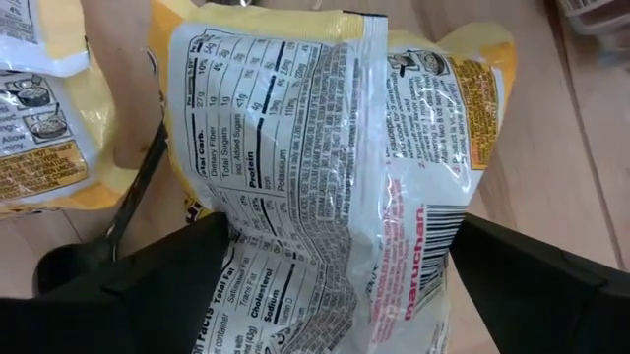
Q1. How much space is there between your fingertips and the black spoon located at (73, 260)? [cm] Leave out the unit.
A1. 9.7

